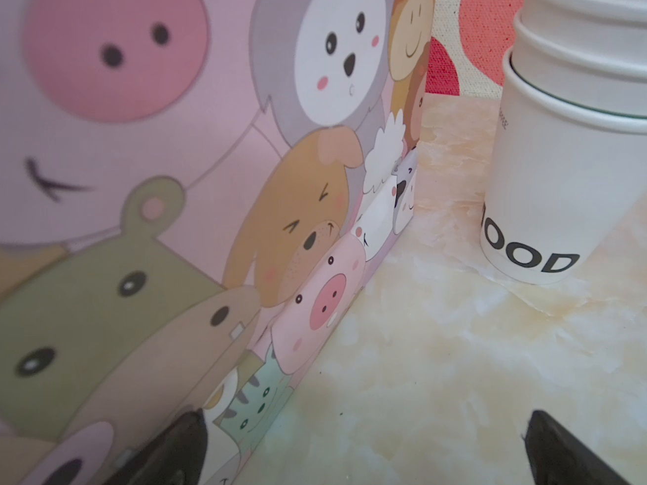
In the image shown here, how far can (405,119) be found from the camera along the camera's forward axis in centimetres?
16.1

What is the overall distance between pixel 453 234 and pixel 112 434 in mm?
207

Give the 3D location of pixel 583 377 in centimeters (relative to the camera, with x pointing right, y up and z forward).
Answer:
(13.3, -6.5, 15.5)

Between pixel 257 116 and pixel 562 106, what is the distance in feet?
0.383

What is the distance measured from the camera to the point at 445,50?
368mm

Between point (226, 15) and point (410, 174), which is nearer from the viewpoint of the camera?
point (226, 15)

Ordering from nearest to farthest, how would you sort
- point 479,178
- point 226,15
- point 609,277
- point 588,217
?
point 226,15 → point 588,217 → point 609,277 → point 479,178

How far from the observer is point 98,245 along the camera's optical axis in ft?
0.209

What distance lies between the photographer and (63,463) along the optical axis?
0.076 metres

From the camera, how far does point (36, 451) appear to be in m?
0.070

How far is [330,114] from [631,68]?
102mm

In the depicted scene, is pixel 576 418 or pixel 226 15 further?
pixel 576 418

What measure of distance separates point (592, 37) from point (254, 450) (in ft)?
0.670

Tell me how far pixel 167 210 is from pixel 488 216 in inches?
7.03

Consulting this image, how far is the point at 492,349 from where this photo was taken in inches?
6.77

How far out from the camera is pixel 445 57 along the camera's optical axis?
373 millimetres

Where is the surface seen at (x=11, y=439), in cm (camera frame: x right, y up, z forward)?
(-5.4, -3.2, 6.6)

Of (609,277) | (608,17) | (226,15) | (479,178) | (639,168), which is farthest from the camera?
(479,178)

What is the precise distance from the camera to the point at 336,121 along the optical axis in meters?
0.109

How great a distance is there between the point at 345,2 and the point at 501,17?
34.1 cm

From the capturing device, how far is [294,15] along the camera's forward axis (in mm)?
78

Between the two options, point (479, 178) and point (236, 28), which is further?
point (479, 178)

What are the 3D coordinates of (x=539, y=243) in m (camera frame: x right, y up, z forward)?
(0.118, 0.000, 0.167)
